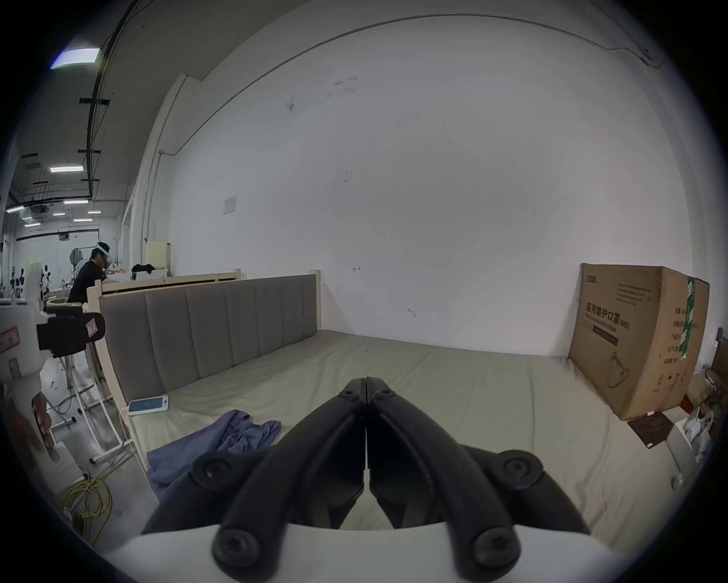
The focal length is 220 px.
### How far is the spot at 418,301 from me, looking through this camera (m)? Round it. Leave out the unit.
1.11

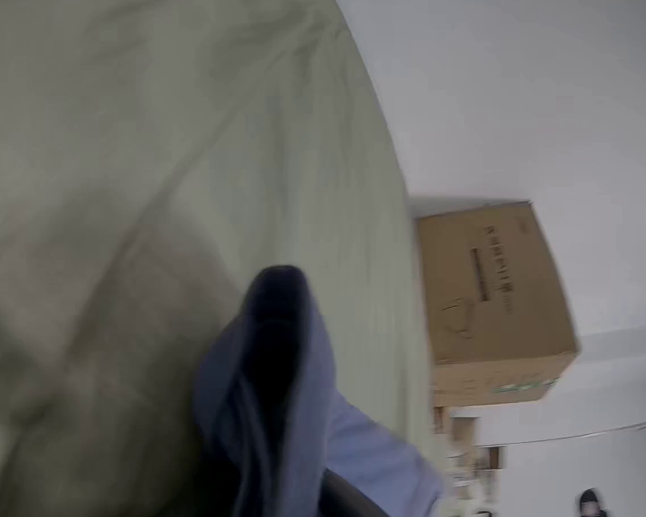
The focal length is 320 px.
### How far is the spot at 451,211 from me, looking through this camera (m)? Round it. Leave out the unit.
1.24

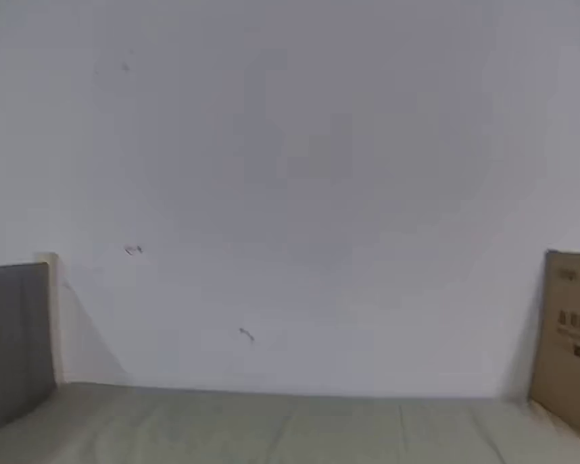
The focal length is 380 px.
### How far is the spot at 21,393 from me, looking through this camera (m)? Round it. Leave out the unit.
0.77

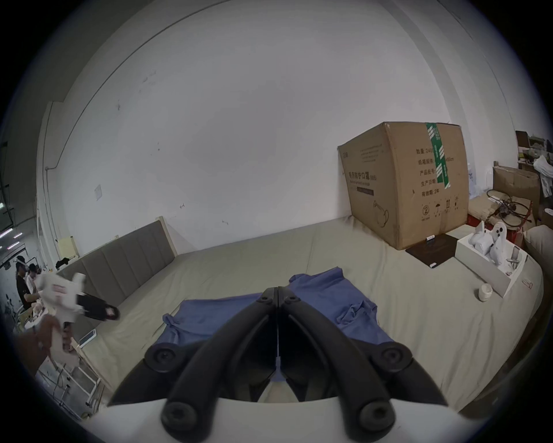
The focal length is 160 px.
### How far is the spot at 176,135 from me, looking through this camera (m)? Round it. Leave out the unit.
1.03

